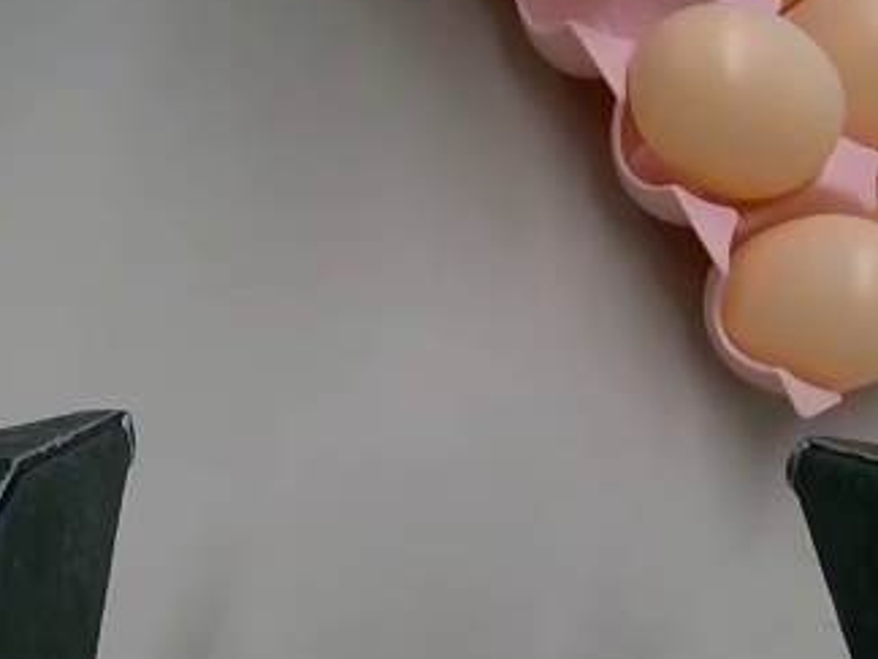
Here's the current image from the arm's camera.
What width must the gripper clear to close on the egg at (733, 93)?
Somewhere near 4.4 centimeters.
